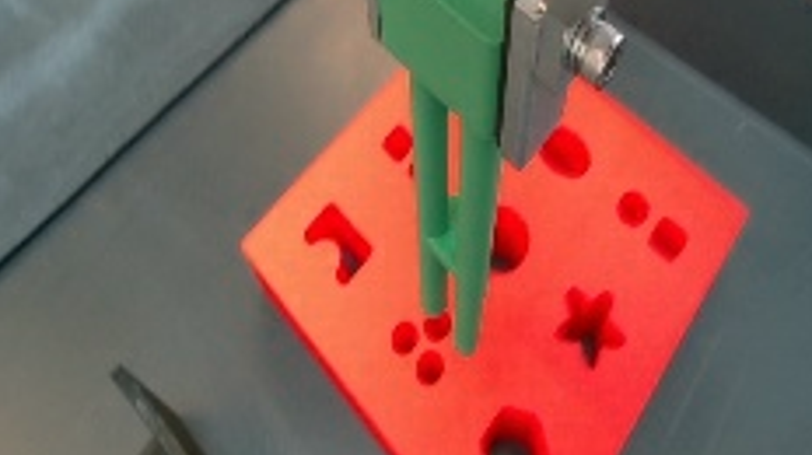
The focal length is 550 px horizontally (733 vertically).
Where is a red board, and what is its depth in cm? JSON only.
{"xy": [607, 250], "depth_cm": 33.1}
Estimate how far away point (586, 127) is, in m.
0.37
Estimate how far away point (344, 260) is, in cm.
36.9
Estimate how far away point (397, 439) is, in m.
0.29
